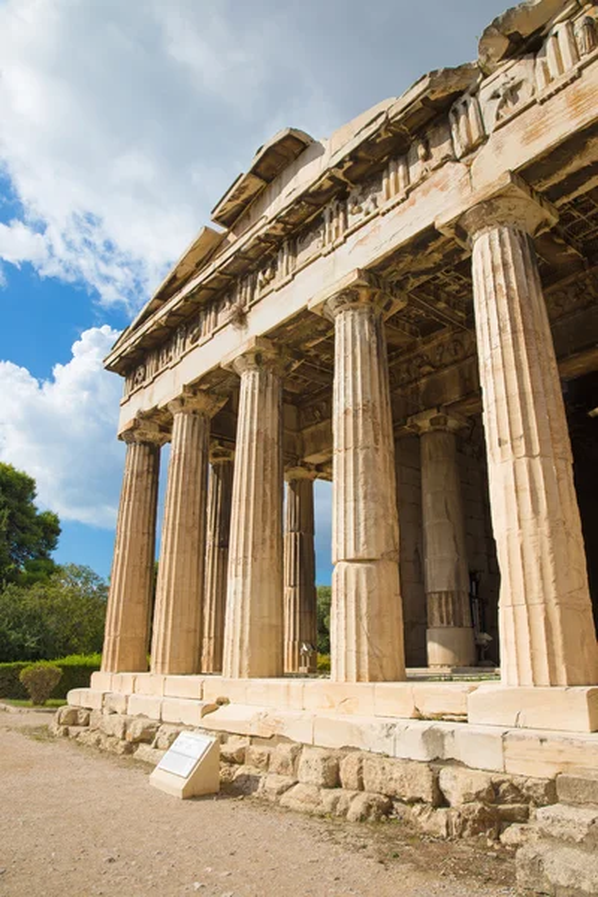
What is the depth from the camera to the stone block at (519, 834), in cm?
557.8
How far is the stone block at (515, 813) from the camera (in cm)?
585.5
